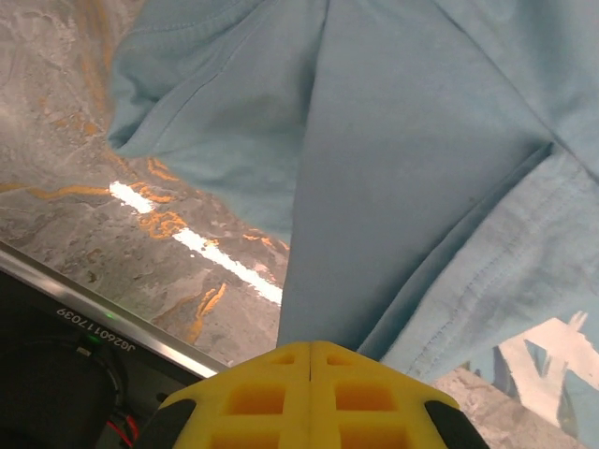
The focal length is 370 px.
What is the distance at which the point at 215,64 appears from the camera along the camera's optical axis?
15.7 centimetres

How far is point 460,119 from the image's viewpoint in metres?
0.168

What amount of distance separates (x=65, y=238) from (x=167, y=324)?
0.226 ft

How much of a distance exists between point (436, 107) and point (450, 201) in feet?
0.142

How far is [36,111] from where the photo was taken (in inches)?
6.52

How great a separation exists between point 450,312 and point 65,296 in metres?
0.193

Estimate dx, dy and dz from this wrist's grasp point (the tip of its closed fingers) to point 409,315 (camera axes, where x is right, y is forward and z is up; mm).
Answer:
(41, 56, -2)

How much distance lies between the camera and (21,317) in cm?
18.9

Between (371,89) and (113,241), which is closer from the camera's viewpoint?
(371,89)

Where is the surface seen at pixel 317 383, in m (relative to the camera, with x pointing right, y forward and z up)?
(0.003, 0.069, -0.030)

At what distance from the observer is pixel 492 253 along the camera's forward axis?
0.534 ft

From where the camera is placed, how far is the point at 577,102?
0.571 feet

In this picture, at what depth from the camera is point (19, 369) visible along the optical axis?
0.171m

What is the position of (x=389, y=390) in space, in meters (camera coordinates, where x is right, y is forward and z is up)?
(0.016, 0.067, -0.031)

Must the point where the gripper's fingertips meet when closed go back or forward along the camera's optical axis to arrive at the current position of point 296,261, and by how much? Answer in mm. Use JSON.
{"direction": "forward", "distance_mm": 54}

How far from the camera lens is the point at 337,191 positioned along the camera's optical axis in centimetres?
15.6

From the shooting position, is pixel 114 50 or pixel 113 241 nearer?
pixel 114 50

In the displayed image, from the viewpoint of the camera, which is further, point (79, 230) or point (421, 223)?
point (79, 230)

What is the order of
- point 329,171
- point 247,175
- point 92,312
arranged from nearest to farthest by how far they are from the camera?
point 329,171 < point 247,175 < point 92,312

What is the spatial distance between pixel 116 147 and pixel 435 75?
0.145 meters

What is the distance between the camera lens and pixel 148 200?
183 mm

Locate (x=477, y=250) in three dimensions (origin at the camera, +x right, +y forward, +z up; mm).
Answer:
(76, 160, -11)

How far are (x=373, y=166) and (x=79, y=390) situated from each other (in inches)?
6.77

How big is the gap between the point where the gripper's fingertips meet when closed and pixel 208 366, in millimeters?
145

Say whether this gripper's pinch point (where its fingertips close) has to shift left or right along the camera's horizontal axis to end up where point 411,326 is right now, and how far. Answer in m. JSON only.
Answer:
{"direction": "right", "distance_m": 0.042}

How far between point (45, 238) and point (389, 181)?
6.74 inches

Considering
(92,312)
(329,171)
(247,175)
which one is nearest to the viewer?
(329,171)
